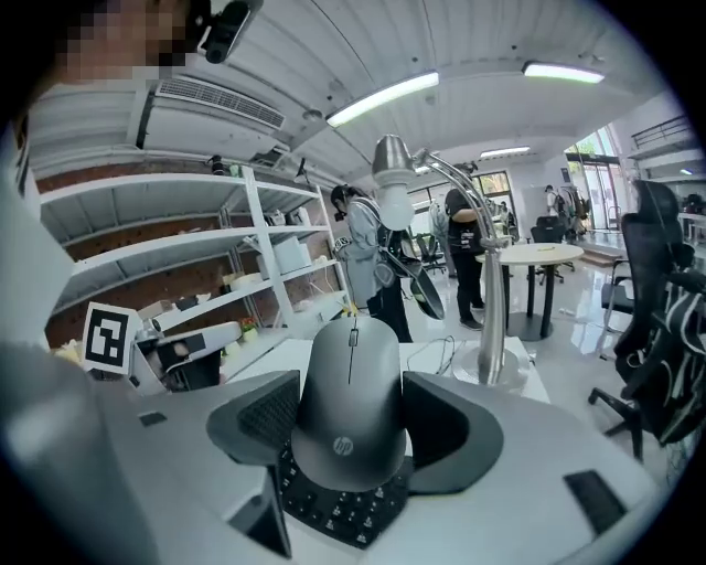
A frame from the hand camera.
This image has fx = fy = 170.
1. distance from camera to the surface at (216, 289)?
About 54.1 inches
2. how about the surface at (218, 342), is it farther than 14 inches from the camera
Return a boolean.
False
3. distance from camera to the mouse at (351, 385)?
About 3.4 inches
4. The surface at (446, 211) or the surface at (407, 170), farther from camera?
The surface at (446, 211)
5. Need to know if the surface at (268, 153) is further from the camera than the surface at (303, 418). Return a boolean.
True
